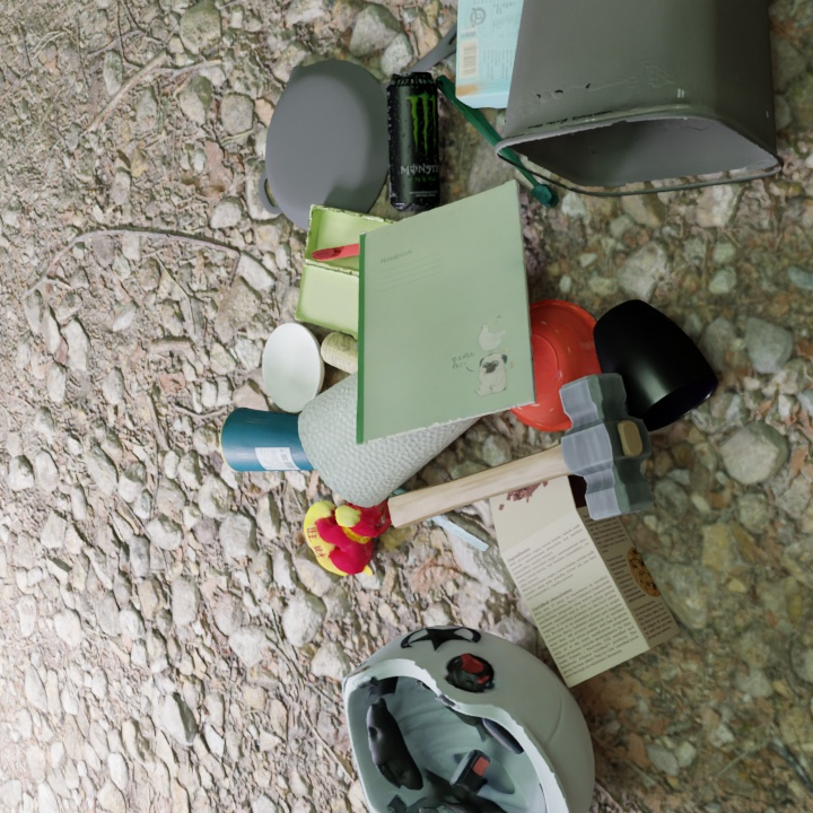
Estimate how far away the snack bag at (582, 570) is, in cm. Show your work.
Opposite edges: (532, 487), (624, 662)
Physical size parallel to the image plane ≈ 18.7 cm
Apparent size = √((624 - 532)² + (662 - 487)²) = 198 px
Focal length ≈ 1040 px
Depth = focal length · physical size / apparent size = 1040 · 18.7 / 198 = 98.2 cm
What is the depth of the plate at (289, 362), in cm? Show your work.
Opposite edges: (292, 322), (292, 413)
Physical size parallel to the image plane ≈ 10.7 cm
Apparent size = 413 - 322 = 91 px
Depth = focal length · physical size / apparent size = 1040 · 10.7 / 91 = 122.3 cm
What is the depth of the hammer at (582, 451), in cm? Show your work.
Opposite edges: (386, 501), (650, 486)
Physical size parallel to the image plane ≈ 24.8 cm
Apparent size = √((650 - 386)² + (501 - 486)²) = 264 px
Depth = focal length · physical size / apparent size = 1040 · 24.8 / 264 = 97.7 cm
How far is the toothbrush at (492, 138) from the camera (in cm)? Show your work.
Opposite edges: (436, 78), (555, 206)
Physical size parallel to the image plane ≈ 17.4 cm
Apparent size = √((555 - 436)² + (206 - 78)²) = 175 px
Depth = focal length · physical size / apparent size = 1040 · 17.4 / 175 = 103.4 cm
